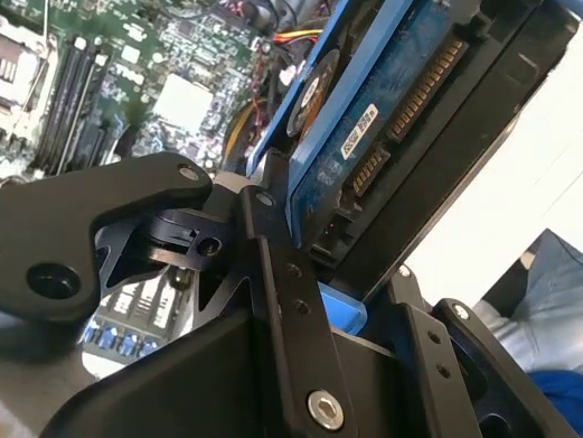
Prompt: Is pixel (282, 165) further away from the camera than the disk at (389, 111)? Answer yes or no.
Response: Yes

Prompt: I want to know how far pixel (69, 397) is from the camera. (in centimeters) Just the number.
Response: 6

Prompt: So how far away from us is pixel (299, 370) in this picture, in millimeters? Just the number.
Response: 71

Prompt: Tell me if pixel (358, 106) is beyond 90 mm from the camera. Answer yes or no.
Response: Yes

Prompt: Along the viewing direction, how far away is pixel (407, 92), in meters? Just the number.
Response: 0.10

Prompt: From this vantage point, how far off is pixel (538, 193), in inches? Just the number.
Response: 21

